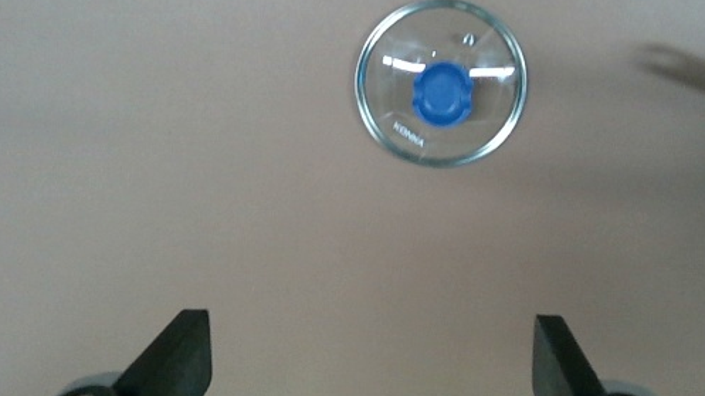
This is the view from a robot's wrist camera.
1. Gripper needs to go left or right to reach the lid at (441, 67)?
For the lid at (441, 67), it's right.
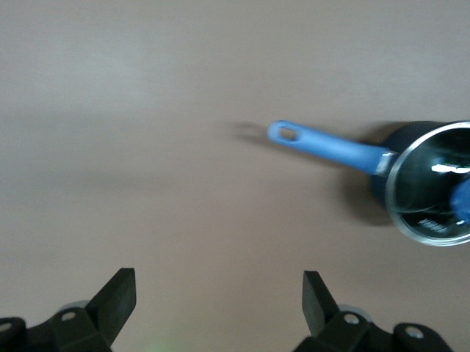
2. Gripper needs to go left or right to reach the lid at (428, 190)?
For the lid at (428, 190), it's right.
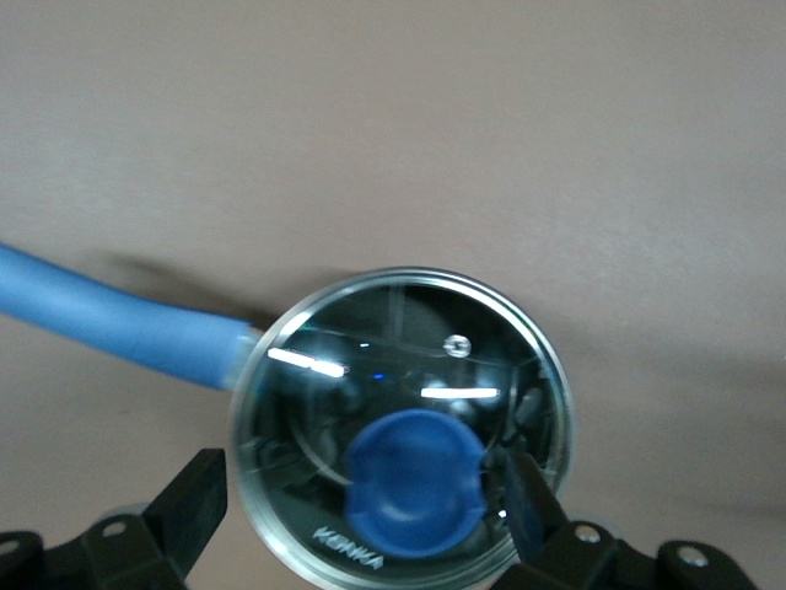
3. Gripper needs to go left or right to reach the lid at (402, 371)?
For the lid at (402, 371), it's right.
